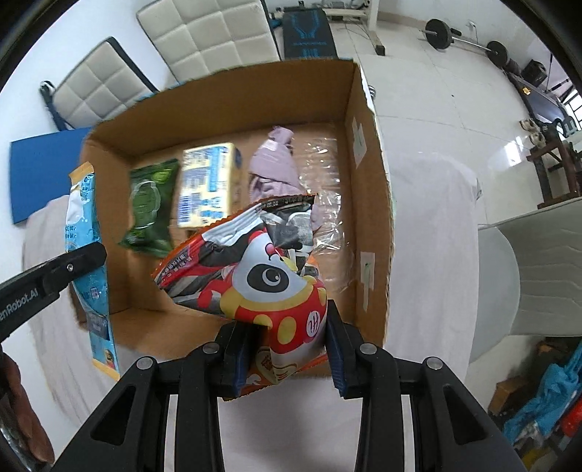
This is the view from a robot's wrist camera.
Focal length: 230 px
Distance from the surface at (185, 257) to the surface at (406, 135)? Somewhere around 1.163m.
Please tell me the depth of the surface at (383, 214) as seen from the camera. About 0.140m from the camera.
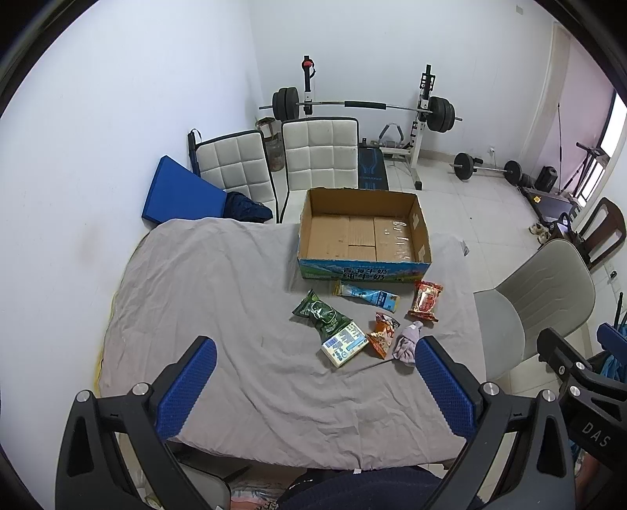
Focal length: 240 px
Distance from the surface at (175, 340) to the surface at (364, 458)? Somewhere around 0.540m.
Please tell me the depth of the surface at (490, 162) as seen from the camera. About 1.975m from the camera.
